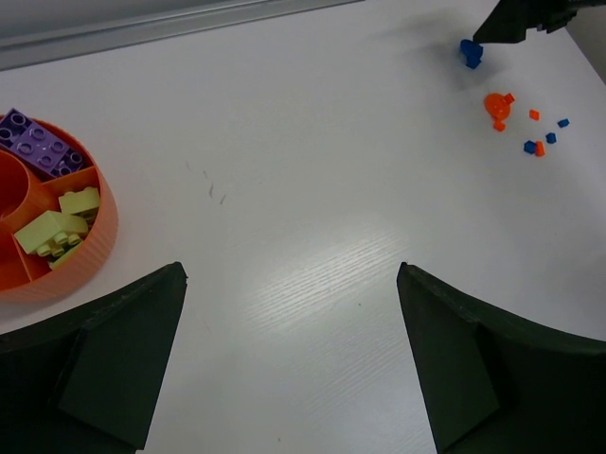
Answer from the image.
If a hand at the photo's centre reaches for the orange bowl near x=24, y=202, does it go right or left?
left
As the wrist camera sees it, which direction, right or left, takes the gripper away from contact with the yellow-green lego near x=53, y=231?
right
Looking through the wrist camera, on which side of the gripper would you not find the yellow-green lego near x=53, y=231: left or right?
right
